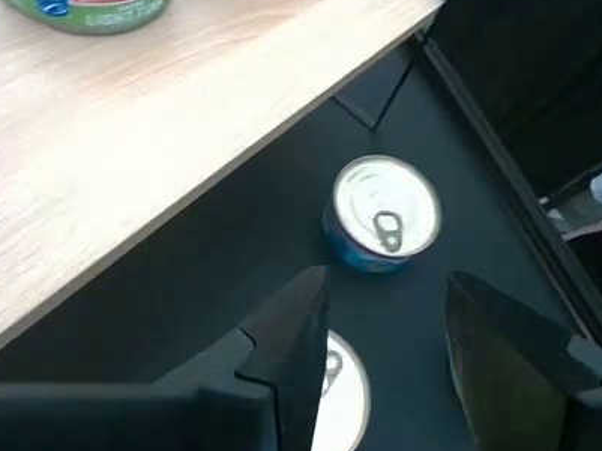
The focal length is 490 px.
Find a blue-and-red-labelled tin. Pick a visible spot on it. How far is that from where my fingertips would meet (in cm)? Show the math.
Where the fingertips would meet: at (391, 286), depth ~ 10.9 cm
Blue-and-red-labelled tin: at (383, 214), depth ~ 36.4 cm
Forward = object depth - fingertip depth = 36.4 - 10.9 = 25.5 cm
Right of the fingertips ~ 1.9 cm
Down from the fingertips ~ -1.0 cm
Total distance = sqrt(forward**2 + right**2 + down**2) = sqrt(25.5**2 + 1.9**2 + (-1.0)**2) = 25.6 cm
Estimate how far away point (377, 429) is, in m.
0.324
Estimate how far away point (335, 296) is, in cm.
36.3
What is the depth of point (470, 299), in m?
0.088
